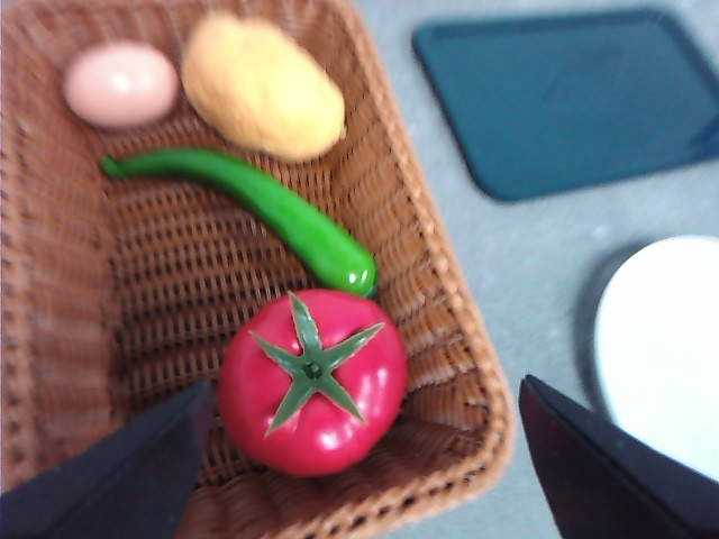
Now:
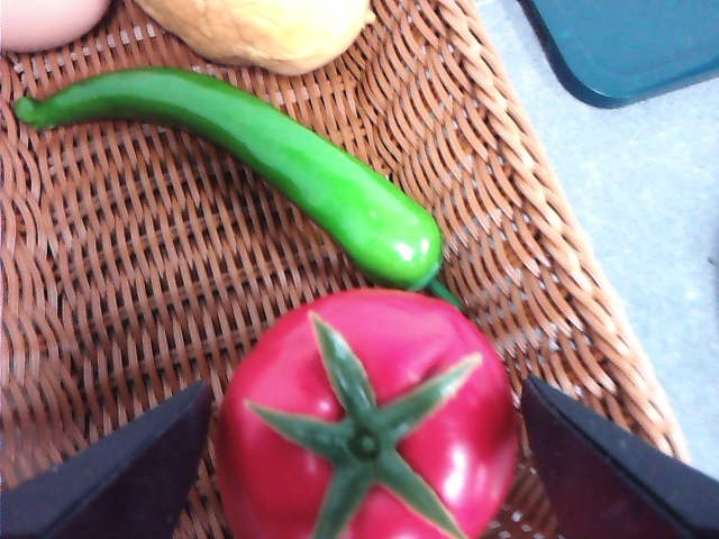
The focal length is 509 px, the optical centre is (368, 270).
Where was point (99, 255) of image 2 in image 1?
[145, 264]
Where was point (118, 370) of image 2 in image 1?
[148, 341]
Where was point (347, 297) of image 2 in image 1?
[311, 291]
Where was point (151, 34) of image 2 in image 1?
[198, 128]
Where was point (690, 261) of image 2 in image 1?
[555, 310]
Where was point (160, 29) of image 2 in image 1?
[204, 126]
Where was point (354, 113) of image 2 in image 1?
[328, 189]
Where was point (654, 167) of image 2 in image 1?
[534, 246]
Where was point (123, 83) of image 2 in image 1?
[176, 156]
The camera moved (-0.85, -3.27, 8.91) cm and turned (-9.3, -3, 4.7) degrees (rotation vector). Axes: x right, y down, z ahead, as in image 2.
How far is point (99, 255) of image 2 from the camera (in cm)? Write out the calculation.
Match in image 1: (145, 264)
Lens distortion: small
With the camera's turn undone = (145, 264) rotated by (9.3, 3, -4.7) degrees = (170, 199)
Shift in x = 170 - 99 = 71 px
Pixels from centre = 170 - 368 = -198 px
Depth = (focal length × move right - pixels from centre × move ahead) / shift = (509 × (-0.85) - (-198) × 8.91) / 71 = (-432.65 - (-1764.18)) / 71 = 1331.53 / 71 = 18.8 cm
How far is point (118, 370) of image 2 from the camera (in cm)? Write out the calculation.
Match in image 1: (148, 341)
Lens distortion: small
With the camera's turn undone = (148, 341) rotated by (9.3, 3, -4.7) degrees = (184, 274)
Shift in y = 274 - 370 = -96 px
Pixels from centre = 274 - 270 = 4 px
Depth = (focal length × move down - pixels from centre × move ahead) / shift = (509 × (-3.27) - 4 × 8.91) / (-96) = (-1664.43 - 35.64) / (-96) = -1700.07 / (-96) = 17.7 cm
